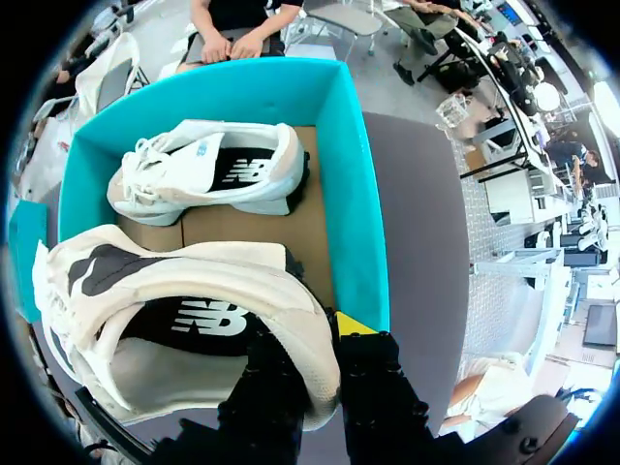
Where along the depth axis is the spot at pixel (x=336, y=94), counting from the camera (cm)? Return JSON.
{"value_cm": 18.2}

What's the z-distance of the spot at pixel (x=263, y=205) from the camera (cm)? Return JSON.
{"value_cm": 24.0}

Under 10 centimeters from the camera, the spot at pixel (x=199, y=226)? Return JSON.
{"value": false}

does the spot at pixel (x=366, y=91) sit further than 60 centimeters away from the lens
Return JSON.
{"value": true}

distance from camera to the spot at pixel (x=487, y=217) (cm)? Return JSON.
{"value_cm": 147.3}

